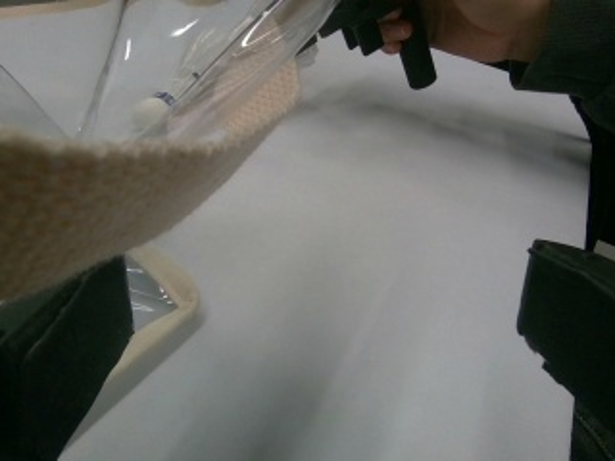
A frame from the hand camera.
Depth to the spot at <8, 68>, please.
29.8 cm
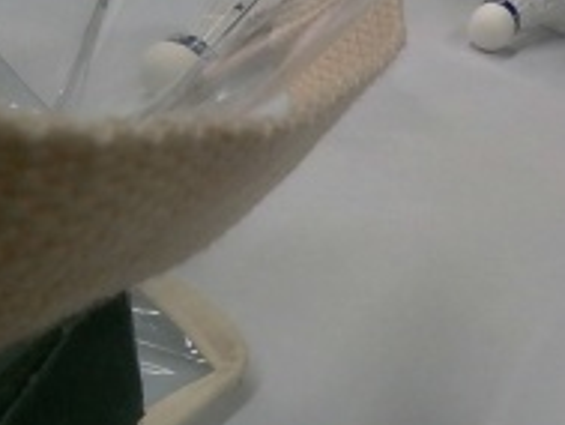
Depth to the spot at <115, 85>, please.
28.9 cm
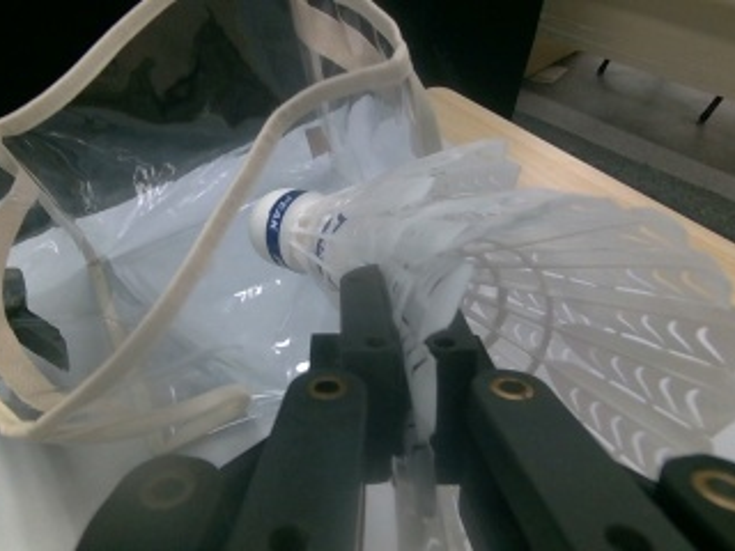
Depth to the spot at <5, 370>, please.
23.2 cm
